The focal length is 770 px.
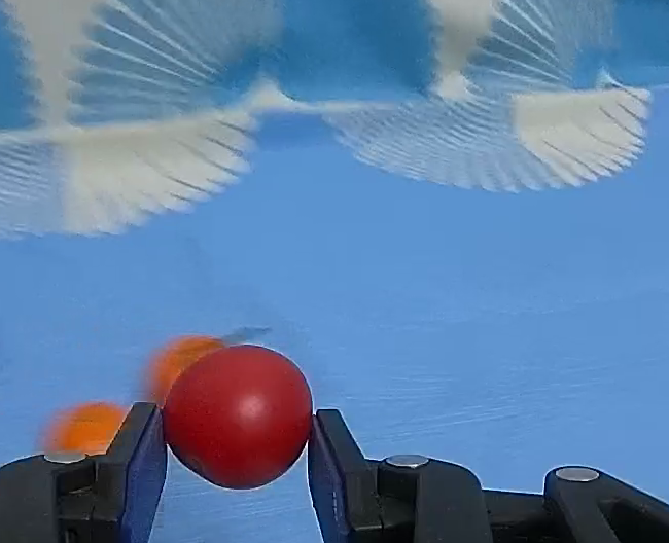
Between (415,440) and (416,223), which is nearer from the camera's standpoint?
(415,440)

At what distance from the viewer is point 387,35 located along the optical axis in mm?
535

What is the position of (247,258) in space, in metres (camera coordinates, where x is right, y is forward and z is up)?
(-0.044, 0.390, 0.007)

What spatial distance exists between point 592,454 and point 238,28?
0.364 m

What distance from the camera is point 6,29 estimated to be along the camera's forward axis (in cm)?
46.2

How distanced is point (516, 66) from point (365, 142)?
168mm

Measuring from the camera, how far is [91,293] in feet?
1.182

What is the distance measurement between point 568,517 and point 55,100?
0.481m

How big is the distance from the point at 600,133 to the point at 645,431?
0.277 m

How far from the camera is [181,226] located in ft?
1.349

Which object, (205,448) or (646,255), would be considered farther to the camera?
(646,255)

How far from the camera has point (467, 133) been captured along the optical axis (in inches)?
19.90

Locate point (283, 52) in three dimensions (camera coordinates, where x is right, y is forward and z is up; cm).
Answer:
(-3.4, 52.2, 15.2)

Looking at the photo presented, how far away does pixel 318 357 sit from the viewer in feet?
1.092

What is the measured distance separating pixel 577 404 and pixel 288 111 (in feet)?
0.971

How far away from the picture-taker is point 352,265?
1.278ft

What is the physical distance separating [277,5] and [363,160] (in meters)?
0.131

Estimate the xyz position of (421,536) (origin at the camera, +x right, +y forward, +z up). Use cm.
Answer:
(1.0, 8.1, -2.9)

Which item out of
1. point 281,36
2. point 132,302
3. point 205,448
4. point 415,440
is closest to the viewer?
point 205,448

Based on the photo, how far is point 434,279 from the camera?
0.381 metres

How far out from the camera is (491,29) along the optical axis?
0.558 meters

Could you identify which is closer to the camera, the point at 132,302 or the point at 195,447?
the point at 195,447

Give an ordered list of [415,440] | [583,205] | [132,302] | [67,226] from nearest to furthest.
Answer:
[415,440] < [132,302] < [67,226] < [583,205]
